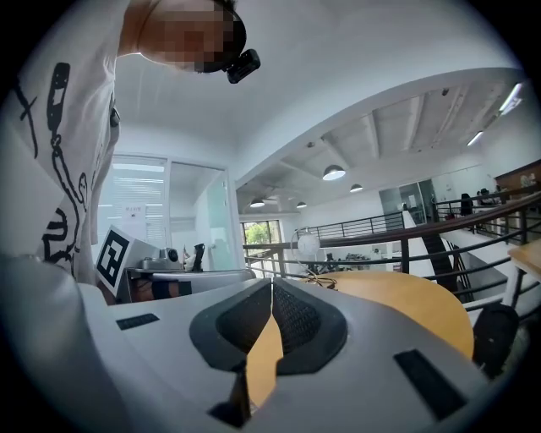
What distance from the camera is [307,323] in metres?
0.060

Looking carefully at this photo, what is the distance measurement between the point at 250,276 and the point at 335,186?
240.01 inches

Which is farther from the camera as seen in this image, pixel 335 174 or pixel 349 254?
pixel 349 254

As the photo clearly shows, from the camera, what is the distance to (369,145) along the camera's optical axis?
3.462m

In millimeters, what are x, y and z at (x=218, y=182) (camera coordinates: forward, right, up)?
(2248, -995, 634)

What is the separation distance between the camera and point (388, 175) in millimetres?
4085

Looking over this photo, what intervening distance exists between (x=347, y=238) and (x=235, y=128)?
277.2cm

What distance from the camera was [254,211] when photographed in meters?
5.125

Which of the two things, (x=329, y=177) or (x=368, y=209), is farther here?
(x=368, y=209)

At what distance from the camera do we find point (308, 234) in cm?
74.0

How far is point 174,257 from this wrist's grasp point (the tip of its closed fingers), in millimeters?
140

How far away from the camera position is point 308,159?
13.498 feet

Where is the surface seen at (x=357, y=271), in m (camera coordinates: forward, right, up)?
(0.841, 0.666, -0.425)

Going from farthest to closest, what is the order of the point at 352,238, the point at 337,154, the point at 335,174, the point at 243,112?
the point at 337,154, the point at 335,174, the point at 243,112, the point at 352,238

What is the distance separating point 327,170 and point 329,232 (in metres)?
3.922

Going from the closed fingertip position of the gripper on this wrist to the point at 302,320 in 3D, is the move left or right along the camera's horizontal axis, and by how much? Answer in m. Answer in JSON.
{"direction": "right", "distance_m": 0.026}

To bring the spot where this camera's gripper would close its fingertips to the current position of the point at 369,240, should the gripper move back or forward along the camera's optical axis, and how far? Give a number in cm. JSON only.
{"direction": "forward", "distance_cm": 81.0}

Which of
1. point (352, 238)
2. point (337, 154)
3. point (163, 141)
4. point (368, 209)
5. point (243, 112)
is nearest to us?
point (352, 238)

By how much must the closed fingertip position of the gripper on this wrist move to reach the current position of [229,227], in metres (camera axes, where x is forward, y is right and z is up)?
(1.913, -0.681, -0.137)

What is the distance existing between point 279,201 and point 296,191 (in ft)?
3.175

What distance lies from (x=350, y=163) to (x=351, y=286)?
549.4cm

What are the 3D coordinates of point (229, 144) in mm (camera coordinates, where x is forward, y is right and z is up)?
(2180, -802, 1365)

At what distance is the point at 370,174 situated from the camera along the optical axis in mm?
4527

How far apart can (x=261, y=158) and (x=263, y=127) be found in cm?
53.8

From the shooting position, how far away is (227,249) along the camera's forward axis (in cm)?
207.9

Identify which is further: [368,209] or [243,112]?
[368,209]

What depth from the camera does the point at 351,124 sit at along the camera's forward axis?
2719mm
